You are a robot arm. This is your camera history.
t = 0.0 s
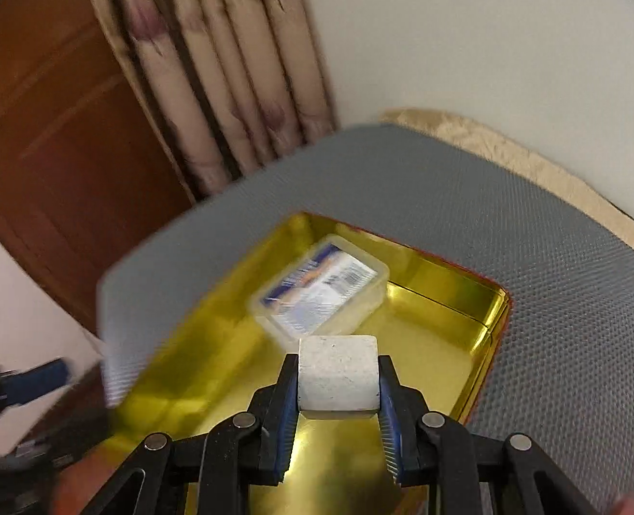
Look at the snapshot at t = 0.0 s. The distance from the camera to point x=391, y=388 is 9.0 cm.
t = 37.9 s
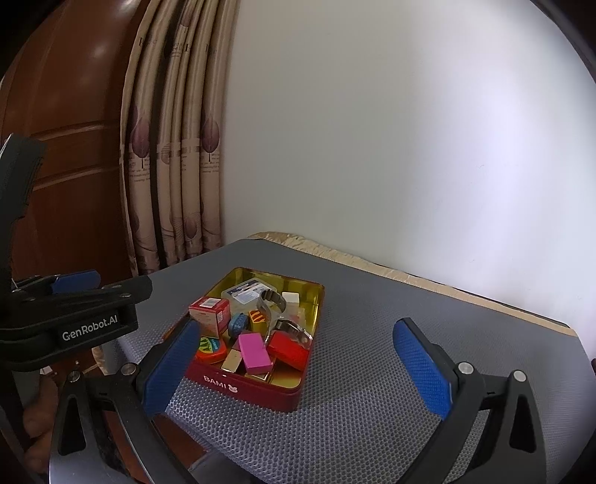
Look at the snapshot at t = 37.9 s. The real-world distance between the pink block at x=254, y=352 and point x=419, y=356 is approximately 22.4 cm.
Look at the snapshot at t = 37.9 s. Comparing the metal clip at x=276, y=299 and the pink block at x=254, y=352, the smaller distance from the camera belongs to the pink block.
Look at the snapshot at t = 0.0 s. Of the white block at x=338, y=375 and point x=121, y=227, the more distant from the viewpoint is point x=121, y=227.
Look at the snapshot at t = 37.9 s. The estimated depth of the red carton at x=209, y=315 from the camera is 28.5 cm.
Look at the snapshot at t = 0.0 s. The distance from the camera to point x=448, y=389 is 17.2 cm.
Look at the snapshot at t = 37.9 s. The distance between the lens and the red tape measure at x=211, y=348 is 27.2 cm.
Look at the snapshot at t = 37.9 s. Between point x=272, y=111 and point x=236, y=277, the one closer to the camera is point x=236, y=277.
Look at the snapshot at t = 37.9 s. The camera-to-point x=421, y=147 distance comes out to 48.6 cm.
